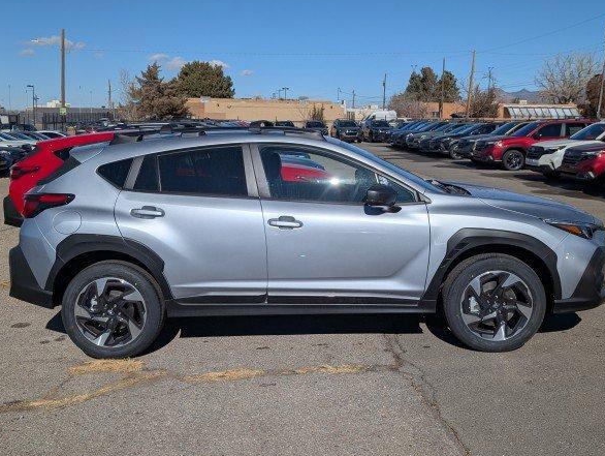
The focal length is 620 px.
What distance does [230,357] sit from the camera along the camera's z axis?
4806mm

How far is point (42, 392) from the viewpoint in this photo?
4236 mm

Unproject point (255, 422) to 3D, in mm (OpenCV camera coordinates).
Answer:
(-286, 1181, 3801)

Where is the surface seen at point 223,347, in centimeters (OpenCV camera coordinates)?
(-63, 96, 501)

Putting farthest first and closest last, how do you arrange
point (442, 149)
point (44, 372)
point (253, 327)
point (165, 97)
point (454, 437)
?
1. point (165, 97)
2. point (442, 149)
3. point (253, 327)
4. point (44, 372)
5. point (454, 437)

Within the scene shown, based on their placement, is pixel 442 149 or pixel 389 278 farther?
pixel 442 149

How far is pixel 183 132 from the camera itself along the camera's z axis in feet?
17.1

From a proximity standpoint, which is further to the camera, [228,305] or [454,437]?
[228,305]

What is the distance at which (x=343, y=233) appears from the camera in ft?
15.2

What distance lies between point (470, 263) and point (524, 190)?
1138 centimetres

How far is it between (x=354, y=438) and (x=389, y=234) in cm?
161

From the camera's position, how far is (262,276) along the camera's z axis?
4665 millimetres

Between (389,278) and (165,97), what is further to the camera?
(165,97)

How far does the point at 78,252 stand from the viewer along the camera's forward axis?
462 cm

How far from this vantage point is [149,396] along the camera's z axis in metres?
4.16

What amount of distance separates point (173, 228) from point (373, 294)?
1.57m

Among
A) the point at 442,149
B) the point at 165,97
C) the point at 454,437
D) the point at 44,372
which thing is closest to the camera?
the point at 454,437

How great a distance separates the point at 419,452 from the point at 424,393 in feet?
2.44

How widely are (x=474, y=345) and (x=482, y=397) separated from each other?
740mm

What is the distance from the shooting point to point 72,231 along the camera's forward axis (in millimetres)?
4632

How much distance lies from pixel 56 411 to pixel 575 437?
3153mm

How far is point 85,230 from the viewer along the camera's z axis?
463 cm

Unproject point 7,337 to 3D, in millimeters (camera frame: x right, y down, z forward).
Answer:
(-2479, 920, 5281)
